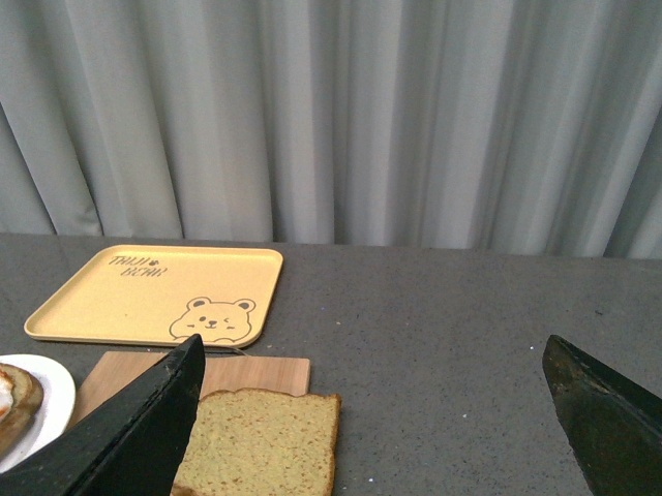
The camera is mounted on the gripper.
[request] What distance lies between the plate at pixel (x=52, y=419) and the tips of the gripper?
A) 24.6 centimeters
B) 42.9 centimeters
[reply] B
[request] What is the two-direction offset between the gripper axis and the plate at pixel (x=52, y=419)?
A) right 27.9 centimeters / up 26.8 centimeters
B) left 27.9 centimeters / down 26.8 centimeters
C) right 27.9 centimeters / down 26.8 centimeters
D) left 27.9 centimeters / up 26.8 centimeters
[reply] B
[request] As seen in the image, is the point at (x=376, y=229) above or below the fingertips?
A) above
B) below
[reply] A
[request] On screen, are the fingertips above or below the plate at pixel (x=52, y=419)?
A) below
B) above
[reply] B
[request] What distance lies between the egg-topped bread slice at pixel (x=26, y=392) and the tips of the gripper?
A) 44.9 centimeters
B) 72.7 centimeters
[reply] A
